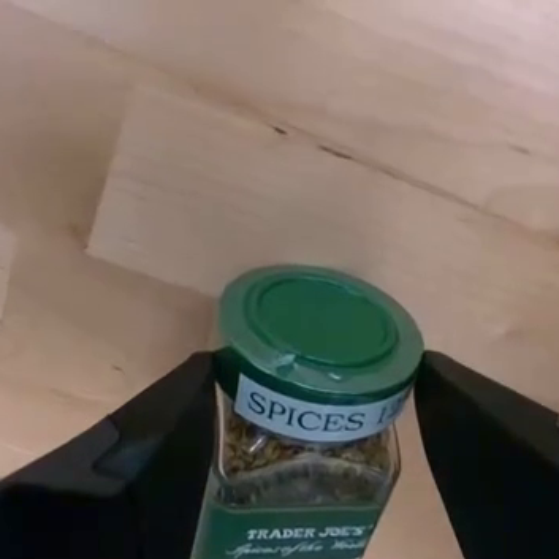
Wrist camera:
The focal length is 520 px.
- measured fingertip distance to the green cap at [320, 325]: 0.4 inches
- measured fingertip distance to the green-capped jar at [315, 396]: 0.7 inches
